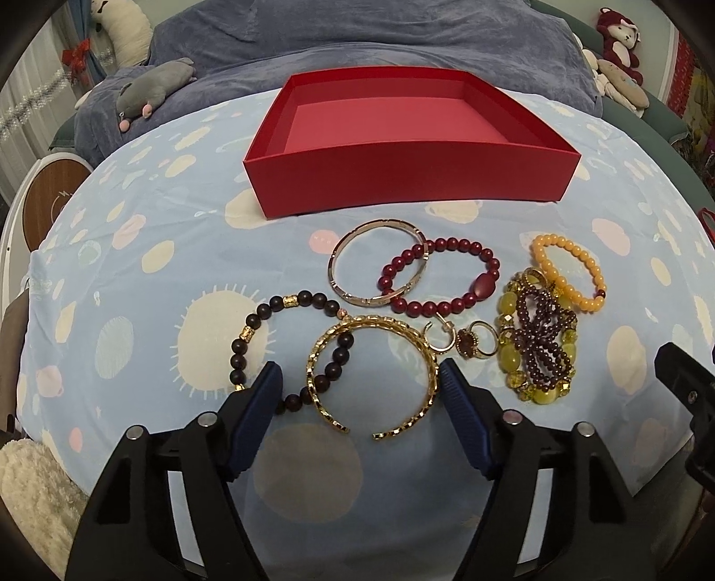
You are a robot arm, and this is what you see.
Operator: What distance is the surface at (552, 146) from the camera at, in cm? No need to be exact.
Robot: 17 cm.
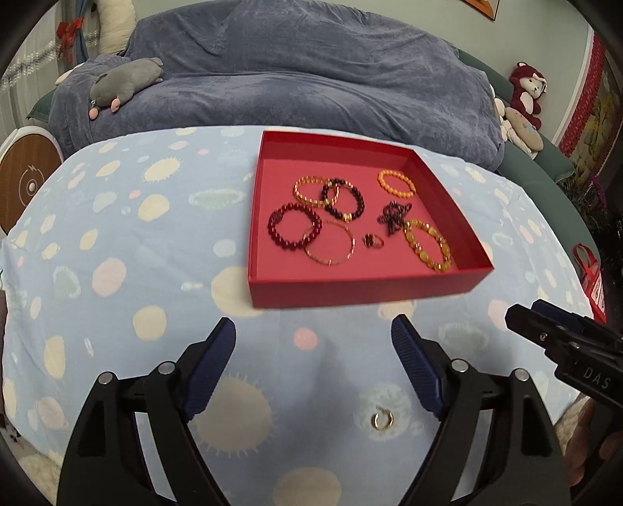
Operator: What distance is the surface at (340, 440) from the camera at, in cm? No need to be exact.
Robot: 14 cm.
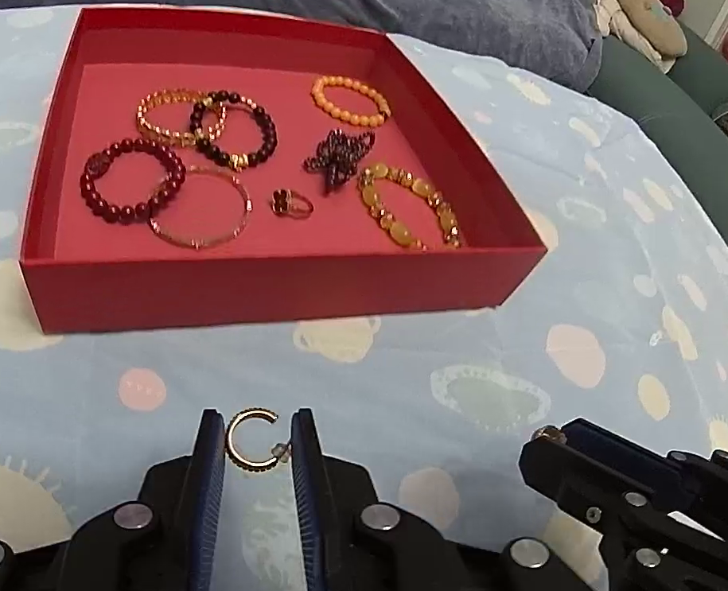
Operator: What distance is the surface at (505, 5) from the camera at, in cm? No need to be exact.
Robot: 100 cm.
